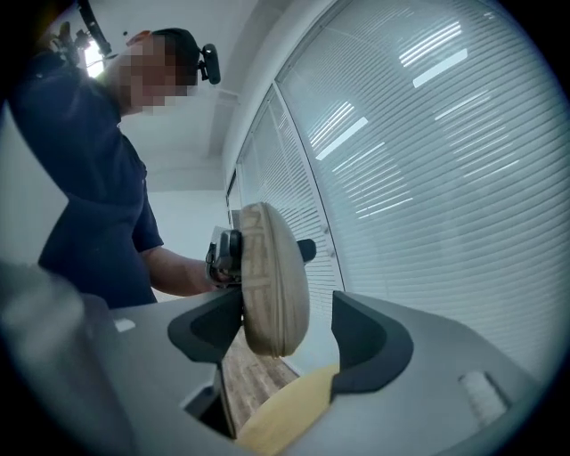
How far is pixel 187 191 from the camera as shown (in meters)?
2.243

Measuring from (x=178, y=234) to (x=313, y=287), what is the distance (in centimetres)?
248.0

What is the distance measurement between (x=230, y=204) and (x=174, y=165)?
1.536 m

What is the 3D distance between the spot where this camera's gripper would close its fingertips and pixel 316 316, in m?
0.728

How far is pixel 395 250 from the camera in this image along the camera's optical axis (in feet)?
1.129

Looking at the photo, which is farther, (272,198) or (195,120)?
(195,120)

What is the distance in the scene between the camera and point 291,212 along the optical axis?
77.5cm

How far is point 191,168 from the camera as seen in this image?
234.1 centimetres

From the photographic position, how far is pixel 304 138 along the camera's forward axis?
0.627 m

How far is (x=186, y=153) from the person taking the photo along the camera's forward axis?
2.298 m

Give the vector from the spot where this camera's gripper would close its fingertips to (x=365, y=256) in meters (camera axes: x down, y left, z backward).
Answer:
(0.054, -0.288, -0.325)

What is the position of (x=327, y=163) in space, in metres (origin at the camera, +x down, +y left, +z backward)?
(-0.271, -0.175, -0.532)

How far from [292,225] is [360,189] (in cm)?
43.6

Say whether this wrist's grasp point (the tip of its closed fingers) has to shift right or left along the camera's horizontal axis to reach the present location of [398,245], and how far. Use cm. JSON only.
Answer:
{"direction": "right", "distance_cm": 34.6}

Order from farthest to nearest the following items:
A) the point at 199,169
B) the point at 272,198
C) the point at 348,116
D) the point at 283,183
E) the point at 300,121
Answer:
the point at 199,169 → the point at 272,198 → the point at 283,183 → the point at 300,121 → the point at 348,116

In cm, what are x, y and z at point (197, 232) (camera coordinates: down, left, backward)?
(11.1, 161.7, -219.0)

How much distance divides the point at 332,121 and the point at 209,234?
248.9cm

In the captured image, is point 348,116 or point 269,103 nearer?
point 348,116

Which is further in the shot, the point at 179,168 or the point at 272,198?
the point at 179,168

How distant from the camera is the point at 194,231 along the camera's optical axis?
2.175m

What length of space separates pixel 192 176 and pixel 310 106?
272.7cm

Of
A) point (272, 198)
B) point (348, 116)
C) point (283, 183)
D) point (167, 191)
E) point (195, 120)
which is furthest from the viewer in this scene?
point (167, 191)

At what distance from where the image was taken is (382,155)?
34.6cm

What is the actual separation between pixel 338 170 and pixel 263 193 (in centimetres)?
72.1

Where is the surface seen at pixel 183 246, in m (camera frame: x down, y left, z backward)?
(0.345, 1.810, -2.038)

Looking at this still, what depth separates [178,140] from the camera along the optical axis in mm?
1919

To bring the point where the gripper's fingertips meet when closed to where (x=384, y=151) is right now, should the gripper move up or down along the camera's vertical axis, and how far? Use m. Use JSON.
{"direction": "up", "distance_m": 0.290}
